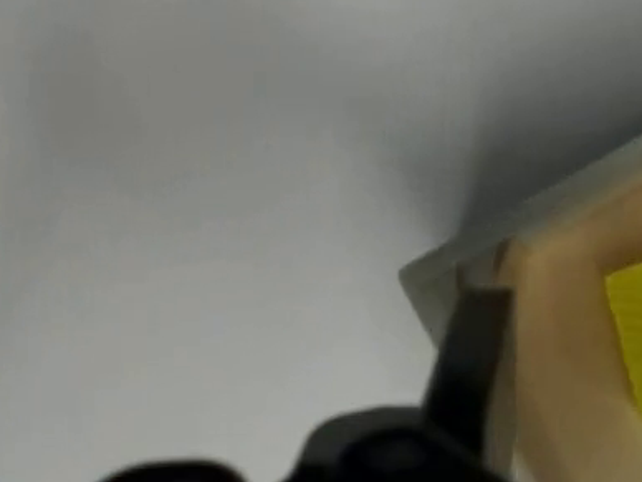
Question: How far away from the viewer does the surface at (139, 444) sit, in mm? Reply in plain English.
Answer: From the viewpoint of this photo, the surface at (139, 444) is 287 mm away.

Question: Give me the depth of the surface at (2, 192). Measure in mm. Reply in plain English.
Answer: The distance from the camera to the surface at (2, 192) is 296 mm.

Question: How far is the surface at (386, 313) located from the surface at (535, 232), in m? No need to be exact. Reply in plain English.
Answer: The estimated distance from the surface at (535, 232) to the surface at (386, 313) is 0.06 m.

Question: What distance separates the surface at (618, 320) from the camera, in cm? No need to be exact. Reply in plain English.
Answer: The surface at (618, 320) has a depth from the camera of 23 cm.

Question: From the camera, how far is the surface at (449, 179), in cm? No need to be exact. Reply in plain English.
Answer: From the lens, the surface at (449, 179) is about 27 cm away.

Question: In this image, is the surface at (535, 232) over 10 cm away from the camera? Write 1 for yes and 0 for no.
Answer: 1

